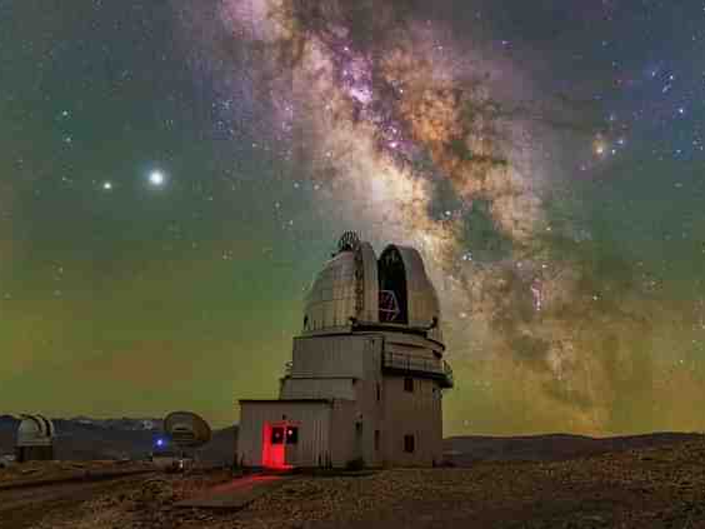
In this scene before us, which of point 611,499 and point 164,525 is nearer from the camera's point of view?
point 611,499

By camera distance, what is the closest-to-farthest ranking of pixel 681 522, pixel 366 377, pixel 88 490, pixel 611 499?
pixel 681 522
pixel 611 499
pixel 88 490
pixel 366 377

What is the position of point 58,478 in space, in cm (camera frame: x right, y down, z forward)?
(-1420, 1035, 2843)

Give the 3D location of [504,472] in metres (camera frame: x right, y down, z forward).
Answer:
(4.52, 6.19, 17.52)

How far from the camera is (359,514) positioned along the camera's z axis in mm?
13961

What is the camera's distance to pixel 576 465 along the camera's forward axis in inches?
678

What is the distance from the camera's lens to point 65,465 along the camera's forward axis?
110 feet

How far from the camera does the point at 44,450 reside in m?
41.6

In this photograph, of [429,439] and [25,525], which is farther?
[429,439]

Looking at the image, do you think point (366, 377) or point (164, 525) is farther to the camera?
point (366, 377)

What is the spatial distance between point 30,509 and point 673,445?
68.1ft

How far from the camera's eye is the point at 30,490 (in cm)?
2346

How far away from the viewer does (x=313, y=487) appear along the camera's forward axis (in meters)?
17.4

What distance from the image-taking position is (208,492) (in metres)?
18.6

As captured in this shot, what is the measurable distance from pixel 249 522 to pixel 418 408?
16.2 m

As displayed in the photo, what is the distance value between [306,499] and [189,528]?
3.18 metres

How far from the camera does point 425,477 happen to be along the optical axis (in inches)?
692

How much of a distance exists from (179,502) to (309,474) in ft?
20.2

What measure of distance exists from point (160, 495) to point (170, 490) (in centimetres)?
55

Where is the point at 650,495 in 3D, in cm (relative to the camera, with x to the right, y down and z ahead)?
(626, 487, 1238)

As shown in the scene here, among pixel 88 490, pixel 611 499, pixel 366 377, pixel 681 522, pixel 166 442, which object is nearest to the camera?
pixel 681 522

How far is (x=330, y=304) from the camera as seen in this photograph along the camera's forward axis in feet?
99.6

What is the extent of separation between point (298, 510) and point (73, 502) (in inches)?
380
